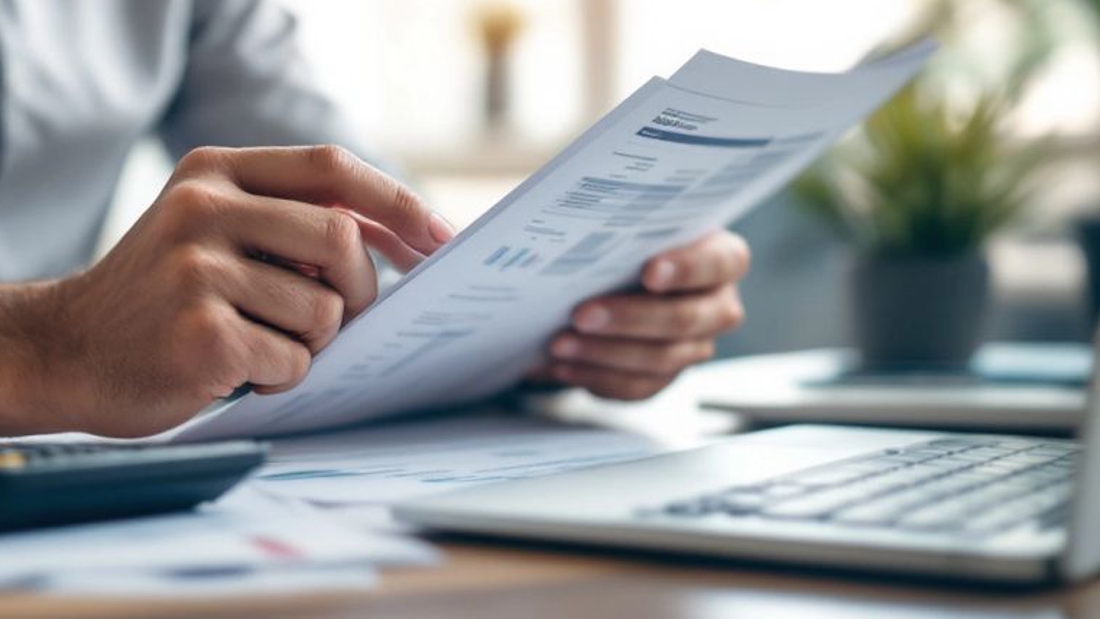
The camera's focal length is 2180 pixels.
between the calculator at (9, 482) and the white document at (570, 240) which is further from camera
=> The white document.
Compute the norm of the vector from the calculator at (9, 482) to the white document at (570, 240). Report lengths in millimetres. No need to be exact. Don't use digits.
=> Two hundred eighty-eight millimetres.
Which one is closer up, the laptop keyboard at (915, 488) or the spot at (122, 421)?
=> The laptop keyboard at (915, 488).
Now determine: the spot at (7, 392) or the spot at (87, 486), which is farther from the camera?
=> The spot at (7, 392).
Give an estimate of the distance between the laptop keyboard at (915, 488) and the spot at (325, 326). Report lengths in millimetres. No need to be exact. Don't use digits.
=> Two hundred twenty-four millimetres.
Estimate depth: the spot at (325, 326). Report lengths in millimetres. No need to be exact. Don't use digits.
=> Seven hundred ninety millimetres.
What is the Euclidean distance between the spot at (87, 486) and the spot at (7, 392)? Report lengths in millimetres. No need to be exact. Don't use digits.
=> One hundred seventy-seven millimetres.
